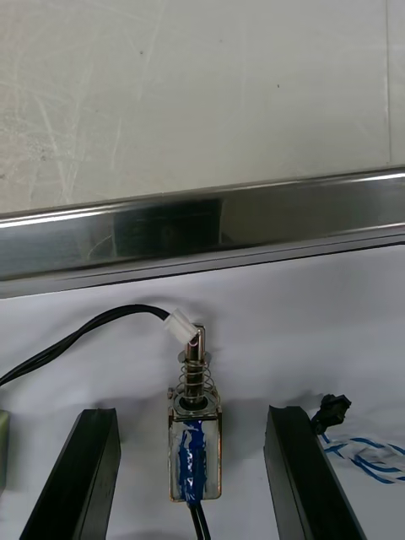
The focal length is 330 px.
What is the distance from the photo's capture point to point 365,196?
6.9 centimetres

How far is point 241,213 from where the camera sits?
0.067 m

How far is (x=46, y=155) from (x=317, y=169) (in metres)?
0.076

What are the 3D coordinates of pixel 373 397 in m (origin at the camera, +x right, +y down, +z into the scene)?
(0.061, 0.046, 0.112)

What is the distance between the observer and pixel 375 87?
9.3 cm

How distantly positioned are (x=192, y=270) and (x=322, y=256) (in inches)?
1.56

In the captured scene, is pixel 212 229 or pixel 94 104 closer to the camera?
pixel 212 229

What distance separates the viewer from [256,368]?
10.6cm

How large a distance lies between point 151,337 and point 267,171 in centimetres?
6.0

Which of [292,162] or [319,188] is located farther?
[292,162]

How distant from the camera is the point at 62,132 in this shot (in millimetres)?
88

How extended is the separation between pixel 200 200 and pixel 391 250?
7.0cm

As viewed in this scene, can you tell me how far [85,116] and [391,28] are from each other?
8.7cm

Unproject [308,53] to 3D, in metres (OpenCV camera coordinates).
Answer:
(0.031, -0.057, 0.090)

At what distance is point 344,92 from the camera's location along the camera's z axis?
93mm

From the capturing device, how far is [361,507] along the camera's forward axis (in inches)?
4.79

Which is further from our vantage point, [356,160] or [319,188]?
[356,160]

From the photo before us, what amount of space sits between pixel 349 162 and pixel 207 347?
70mm

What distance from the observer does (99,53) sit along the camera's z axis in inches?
3.36

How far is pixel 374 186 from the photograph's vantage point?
69mm

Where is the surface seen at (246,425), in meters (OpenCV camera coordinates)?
(0.017, 0.055, 0.110)
